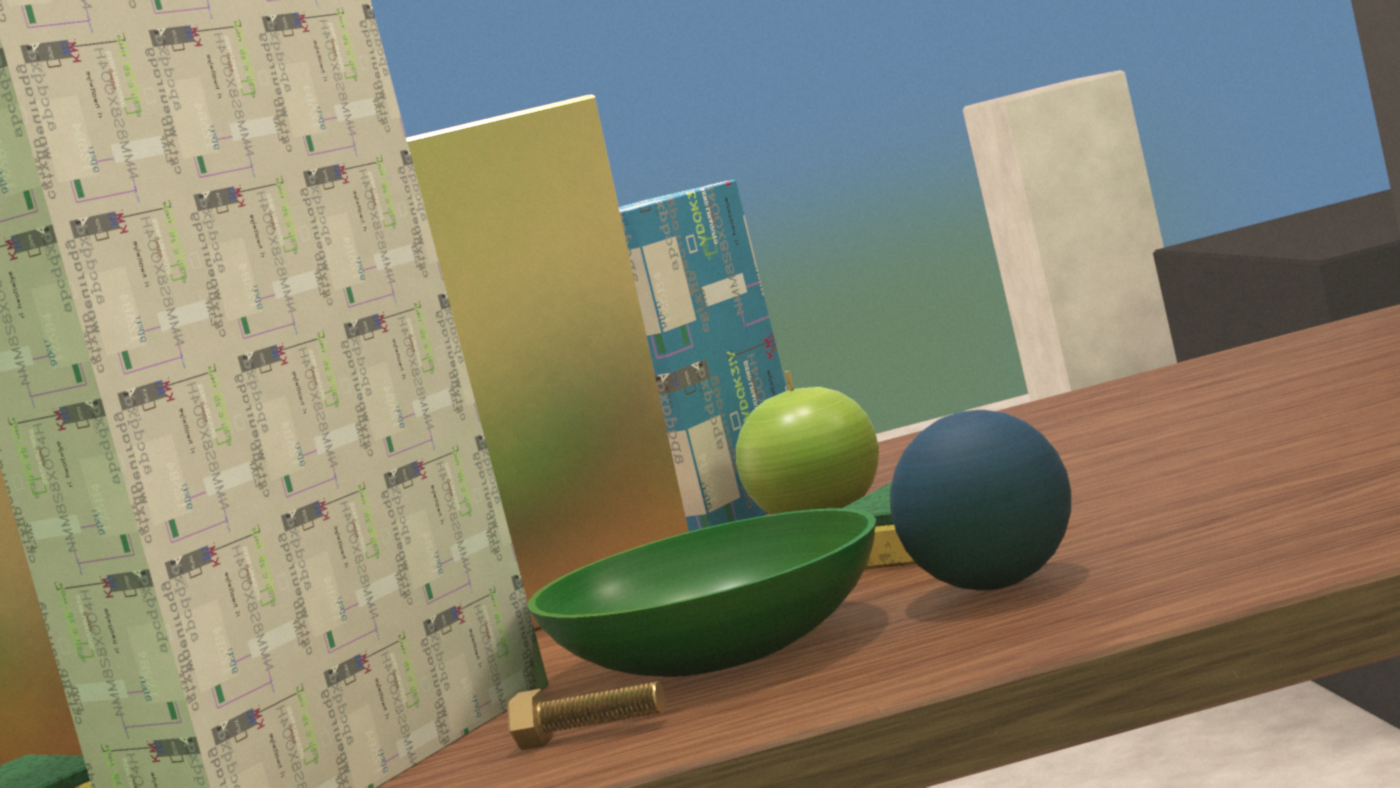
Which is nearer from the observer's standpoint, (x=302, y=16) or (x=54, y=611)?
(x=54, y=611)

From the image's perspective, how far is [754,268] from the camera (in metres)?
1.184

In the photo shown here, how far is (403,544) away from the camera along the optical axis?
0.833 metres

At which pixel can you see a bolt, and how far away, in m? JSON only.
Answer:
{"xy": [578, 712], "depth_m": 0.798}

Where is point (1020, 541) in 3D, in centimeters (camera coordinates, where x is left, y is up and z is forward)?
(-12.2, -5.6, 84.0)

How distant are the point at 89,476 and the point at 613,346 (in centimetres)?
32.8

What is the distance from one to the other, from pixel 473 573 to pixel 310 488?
0.094 m

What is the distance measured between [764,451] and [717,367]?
0.077 m

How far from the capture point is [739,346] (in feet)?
3.815

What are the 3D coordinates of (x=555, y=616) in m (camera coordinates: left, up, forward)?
(0.055, -0.084, 0.838)

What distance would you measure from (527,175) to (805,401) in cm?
19.3

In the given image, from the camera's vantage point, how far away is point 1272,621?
0.753 metres

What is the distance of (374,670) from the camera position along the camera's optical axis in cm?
81.0

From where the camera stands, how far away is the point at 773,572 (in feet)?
3.045

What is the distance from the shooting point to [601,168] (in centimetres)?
100.1

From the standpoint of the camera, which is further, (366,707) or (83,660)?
(366,707)

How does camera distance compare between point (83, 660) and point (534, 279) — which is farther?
point (534, 279)

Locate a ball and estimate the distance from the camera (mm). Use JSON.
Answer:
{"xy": [980, 500], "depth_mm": 835}

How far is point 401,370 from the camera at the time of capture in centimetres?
84.7
